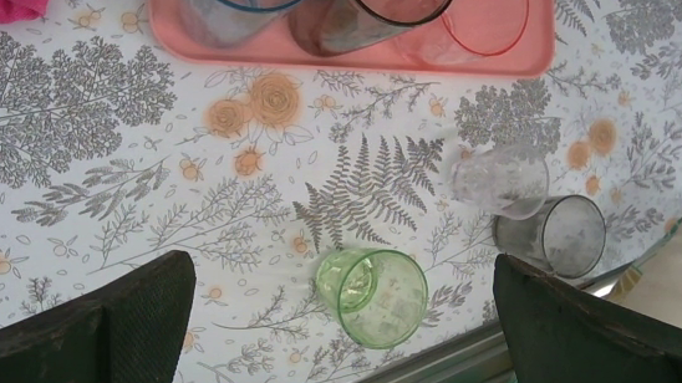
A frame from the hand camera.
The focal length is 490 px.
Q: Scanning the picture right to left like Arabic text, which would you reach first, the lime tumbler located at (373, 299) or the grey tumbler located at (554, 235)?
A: the grey tumbler
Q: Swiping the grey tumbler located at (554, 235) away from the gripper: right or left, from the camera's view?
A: right
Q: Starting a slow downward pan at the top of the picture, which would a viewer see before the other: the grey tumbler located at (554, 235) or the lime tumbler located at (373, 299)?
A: the grey tumbler
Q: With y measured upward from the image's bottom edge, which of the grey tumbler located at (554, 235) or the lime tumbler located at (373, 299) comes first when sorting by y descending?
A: the grey tumbler
